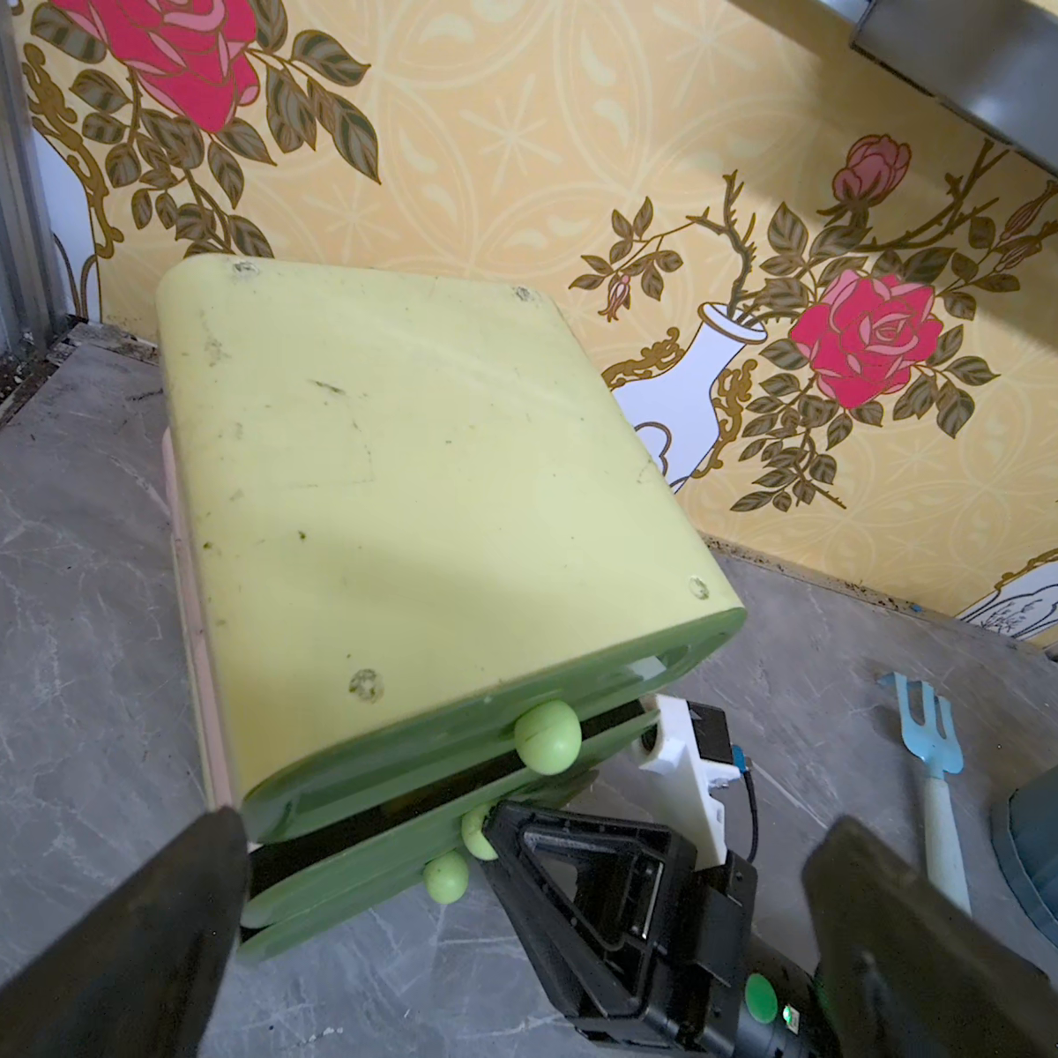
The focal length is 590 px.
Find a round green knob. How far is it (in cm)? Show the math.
Pixel: (549, 729)
Edge pixels: (519, 754), (579, 724)
Size in the image = √((579 − 519)² + (754 − 724)²) = 67 px
Real size ≈ 2.2 cm
Depth = focal length × real size ÷ size in the image = 590 × 2.2 ÷ 67 = 19.4 cm
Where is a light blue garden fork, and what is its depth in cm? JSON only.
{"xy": [931, 740], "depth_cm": 52.4}
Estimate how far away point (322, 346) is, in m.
0.228
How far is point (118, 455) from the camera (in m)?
0.429
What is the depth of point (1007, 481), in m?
0.589
